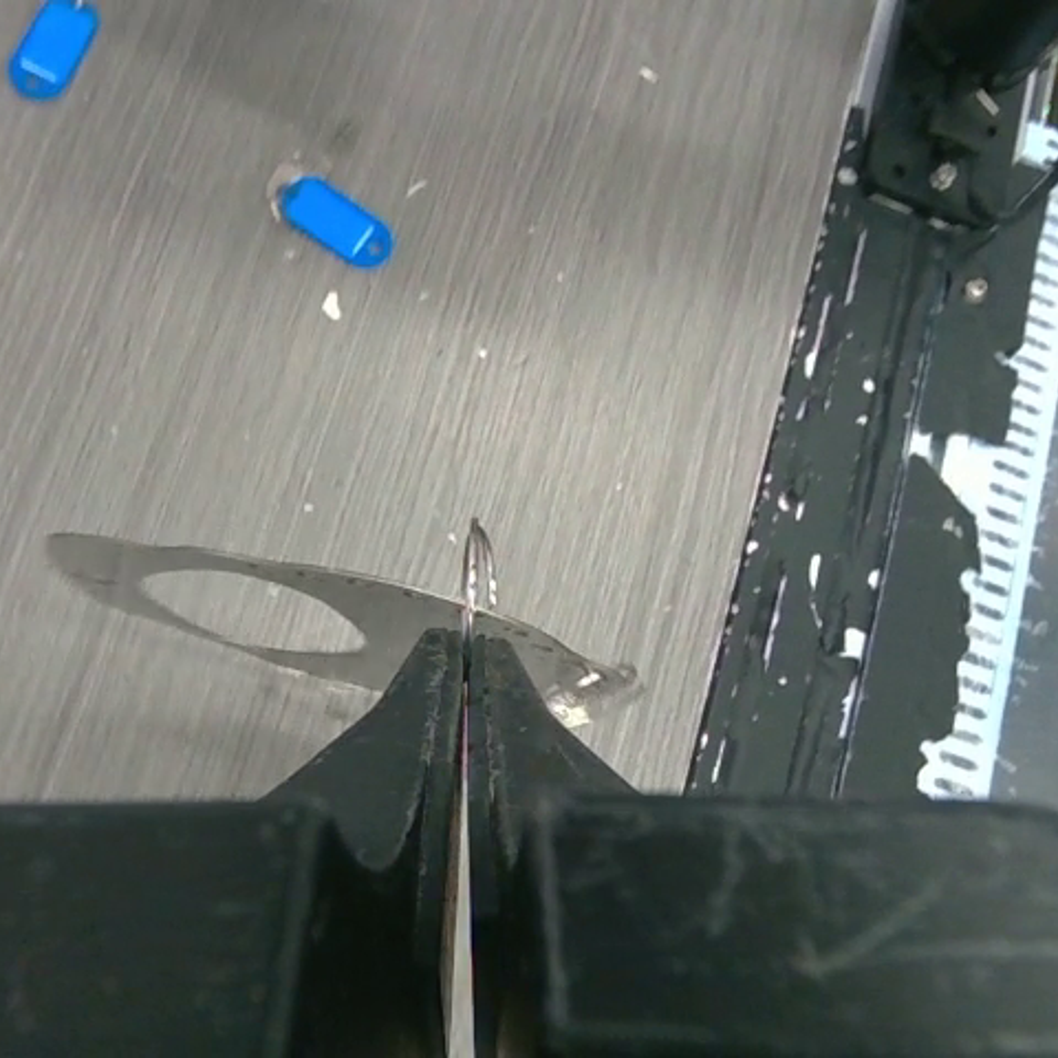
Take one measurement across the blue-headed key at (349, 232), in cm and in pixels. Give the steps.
Actual span ≈ 5.0 cm
Edges: (283, 186), (386, 258)
Span in the image = √((386 - 283)² + (258 - 186)²) = 126 px
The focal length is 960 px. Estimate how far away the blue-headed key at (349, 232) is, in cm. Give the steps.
Distance from the camera = focal length × actual span / span in the image = 960 × 5.0 / 126 = 38.1 cm
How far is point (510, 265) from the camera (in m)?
0.400
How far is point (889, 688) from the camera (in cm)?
39.2
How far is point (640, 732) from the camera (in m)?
0.372
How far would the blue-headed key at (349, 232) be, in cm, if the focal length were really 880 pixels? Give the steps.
Distance from the camera = focal length × actual span / span in the image = 880 × 5.0 / 126 = 34.9 cm
